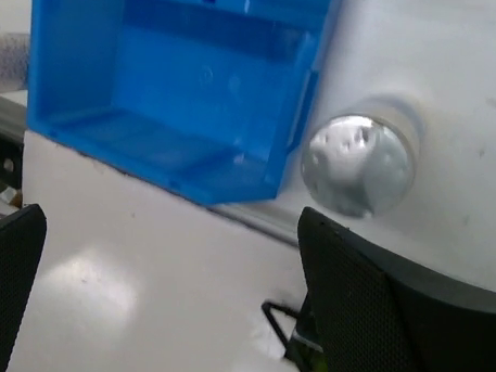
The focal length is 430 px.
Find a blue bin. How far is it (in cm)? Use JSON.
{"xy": [185, 91], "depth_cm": 44.0}
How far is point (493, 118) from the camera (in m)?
0.314
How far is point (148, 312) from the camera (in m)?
0.542
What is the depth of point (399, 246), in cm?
37.1
